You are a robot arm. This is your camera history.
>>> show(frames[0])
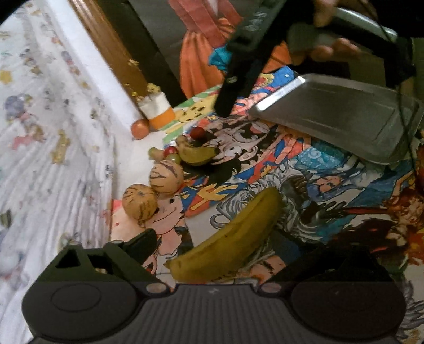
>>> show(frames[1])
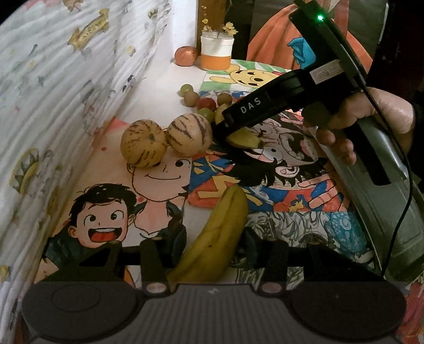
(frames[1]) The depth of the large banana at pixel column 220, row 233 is 141 mm.
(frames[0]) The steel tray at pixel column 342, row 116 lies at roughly 244 mm from the camera.
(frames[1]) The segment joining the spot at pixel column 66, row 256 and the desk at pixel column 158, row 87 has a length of 348 mm.
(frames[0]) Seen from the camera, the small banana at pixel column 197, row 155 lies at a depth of 299 mm.
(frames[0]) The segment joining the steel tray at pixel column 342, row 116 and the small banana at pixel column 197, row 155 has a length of 237 mm.
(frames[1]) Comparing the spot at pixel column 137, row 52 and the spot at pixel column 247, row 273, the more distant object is the spot at pixel column 137, row 52.
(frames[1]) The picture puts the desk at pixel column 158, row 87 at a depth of 360 mm.
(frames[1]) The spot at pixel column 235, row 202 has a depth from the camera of 161 mm.
